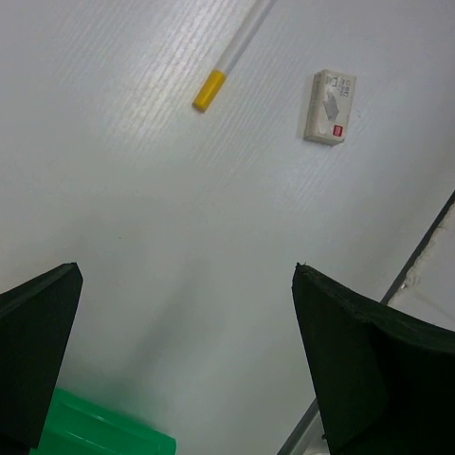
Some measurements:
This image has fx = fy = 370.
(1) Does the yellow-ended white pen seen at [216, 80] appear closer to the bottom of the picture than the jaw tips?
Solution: no
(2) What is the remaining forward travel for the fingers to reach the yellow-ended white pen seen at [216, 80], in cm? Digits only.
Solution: 19.1
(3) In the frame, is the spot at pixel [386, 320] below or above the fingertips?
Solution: below
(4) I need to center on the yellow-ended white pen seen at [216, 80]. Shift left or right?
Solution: right
